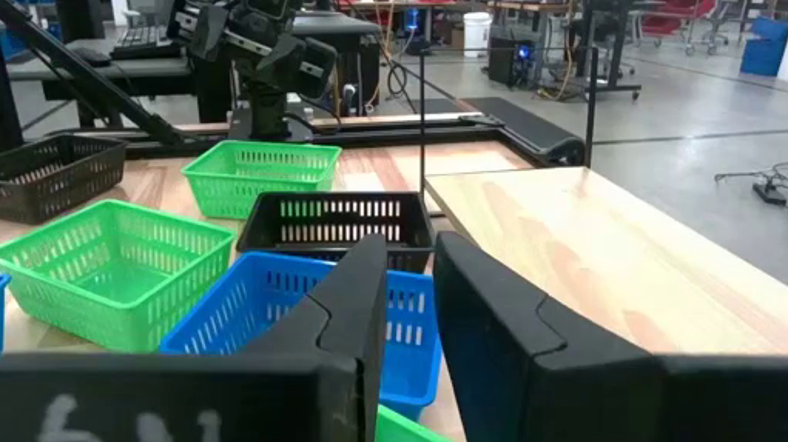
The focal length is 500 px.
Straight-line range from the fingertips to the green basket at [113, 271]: 417 millimetres.
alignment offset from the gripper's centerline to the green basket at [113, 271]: Left: 235 millimetres, then down: 189 millimetres.
